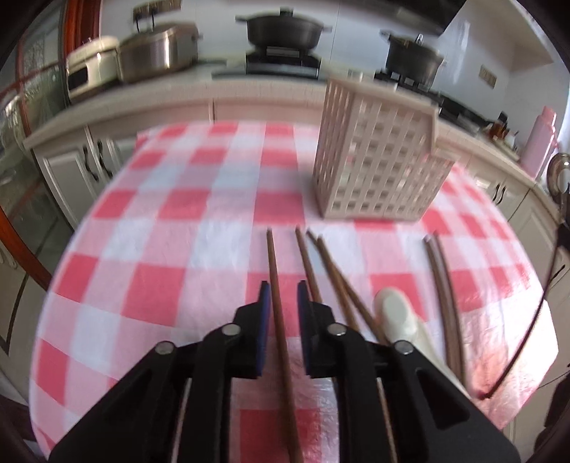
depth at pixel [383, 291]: 183 mm.
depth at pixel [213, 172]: 288 mm.
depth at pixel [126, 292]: 160 mm.
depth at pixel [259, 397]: 123 mm.
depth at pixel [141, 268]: 179 mm.
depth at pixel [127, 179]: 269 mm.
